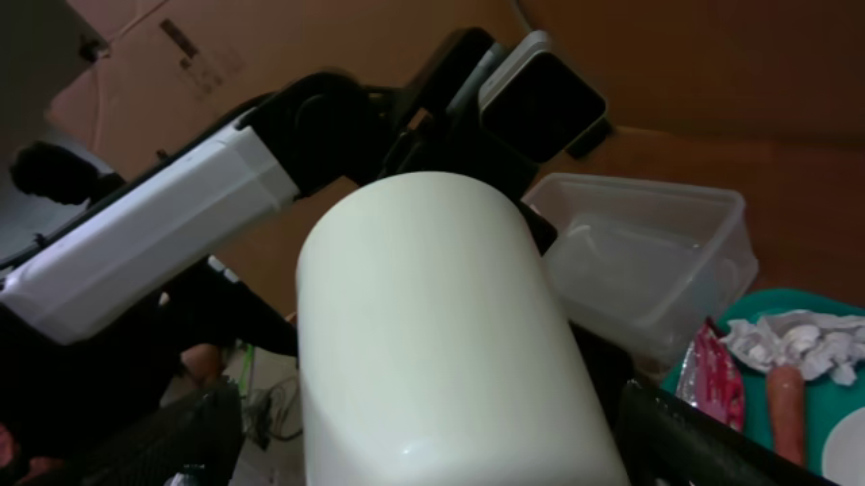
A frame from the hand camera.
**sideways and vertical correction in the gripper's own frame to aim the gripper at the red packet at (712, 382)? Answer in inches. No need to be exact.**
right: 10 in, down: 9 in

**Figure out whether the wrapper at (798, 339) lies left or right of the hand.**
right

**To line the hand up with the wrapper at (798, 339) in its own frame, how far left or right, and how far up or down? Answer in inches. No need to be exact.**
right: 13 in, down: 7 in

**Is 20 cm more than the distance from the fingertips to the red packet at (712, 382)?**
no

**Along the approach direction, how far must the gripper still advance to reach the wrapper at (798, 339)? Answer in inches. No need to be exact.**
approximately 10 in

